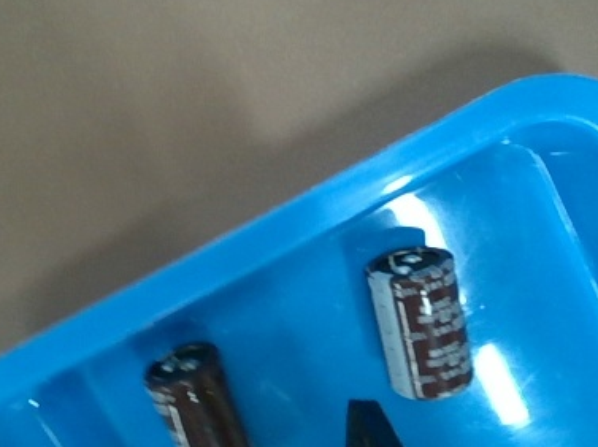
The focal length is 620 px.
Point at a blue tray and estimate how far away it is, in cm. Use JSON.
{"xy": [546, 186], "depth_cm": 21.7}
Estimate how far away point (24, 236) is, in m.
0.23
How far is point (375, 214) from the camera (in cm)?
22.3
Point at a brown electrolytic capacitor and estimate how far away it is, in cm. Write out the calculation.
Position in the image: (187, 384)
Endpoints: (178, 446), (240, 422)
Size in pixels = √((240 - 178)² + (446 - 422)²) = 66 px
Actual size ≈ 2.4 cm
Distance = focal length × actual size / size in pixels = 620 × 2.4 / 66 = 22.5 cm
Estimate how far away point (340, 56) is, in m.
0.21
